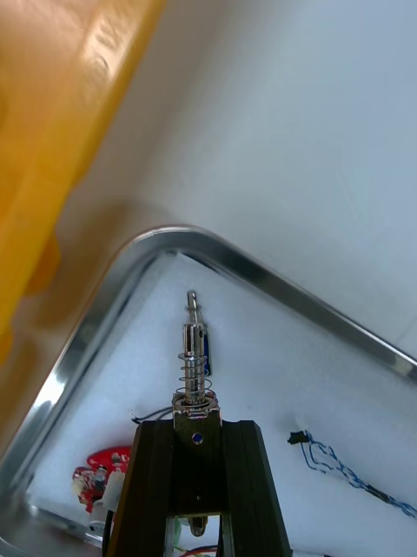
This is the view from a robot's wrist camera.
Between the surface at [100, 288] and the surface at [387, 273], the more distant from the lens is the surface at [387, 273].
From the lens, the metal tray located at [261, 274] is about 172 mm away.
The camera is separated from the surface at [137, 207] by 191 mm.
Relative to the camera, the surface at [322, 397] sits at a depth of 226 mm.
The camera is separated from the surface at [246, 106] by 178 mm.
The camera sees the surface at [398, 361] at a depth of 196 mm.
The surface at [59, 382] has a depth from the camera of 191 mm.
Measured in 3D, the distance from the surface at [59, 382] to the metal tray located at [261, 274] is 127 mm.
